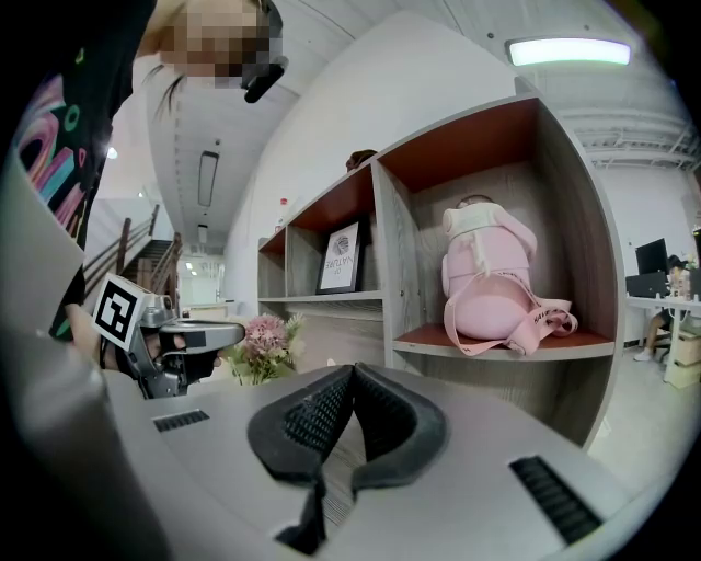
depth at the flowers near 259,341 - 21.4 centimetres.
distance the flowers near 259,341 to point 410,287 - 24.7 centimetres.
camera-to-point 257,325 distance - 22.7 centimetres.
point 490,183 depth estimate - 22.0 centimetres.
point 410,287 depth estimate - 26.1 centimetres.
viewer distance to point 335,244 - 45.8 centimetres.
